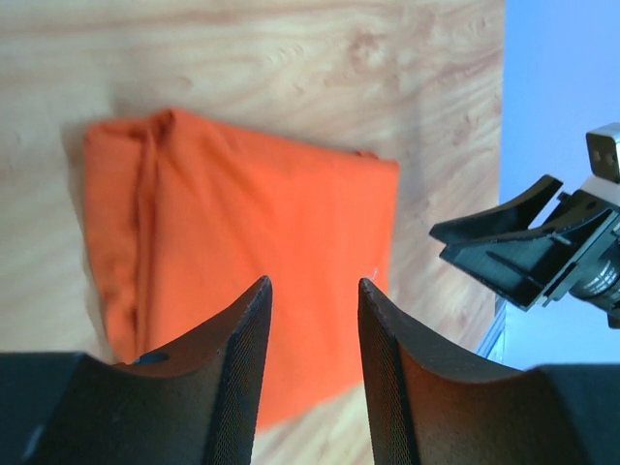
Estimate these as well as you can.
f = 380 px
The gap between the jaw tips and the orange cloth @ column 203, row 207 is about 8 centimetres.
